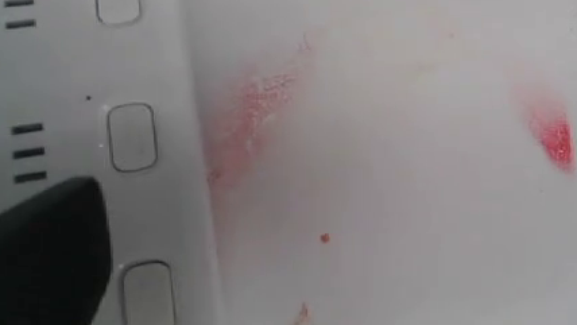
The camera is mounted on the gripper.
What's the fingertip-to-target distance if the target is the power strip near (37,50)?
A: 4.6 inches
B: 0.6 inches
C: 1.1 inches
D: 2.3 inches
A
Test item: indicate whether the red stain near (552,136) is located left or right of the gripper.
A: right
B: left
A
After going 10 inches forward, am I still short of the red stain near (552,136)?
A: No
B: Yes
A
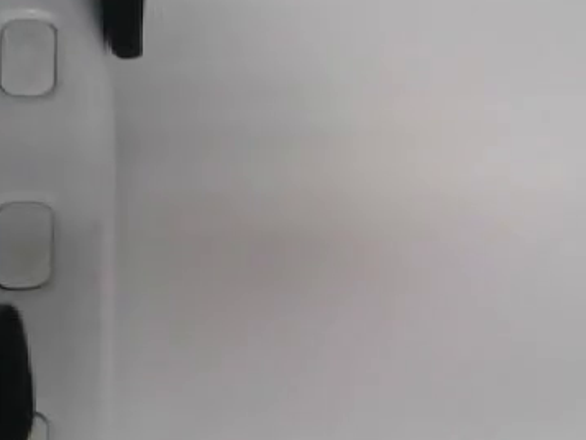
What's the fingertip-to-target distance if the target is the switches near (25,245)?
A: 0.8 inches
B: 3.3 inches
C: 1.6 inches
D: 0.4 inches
B
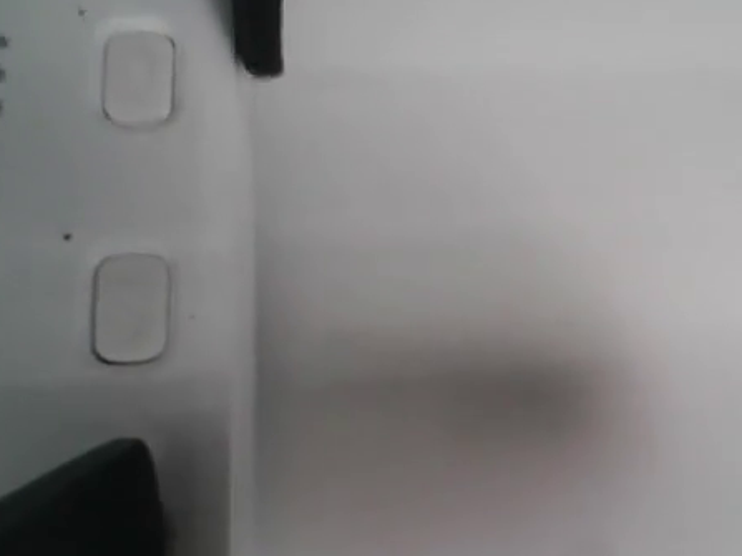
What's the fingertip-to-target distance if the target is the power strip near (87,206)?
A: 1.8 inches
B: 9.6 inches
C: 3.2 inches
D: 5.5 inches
C
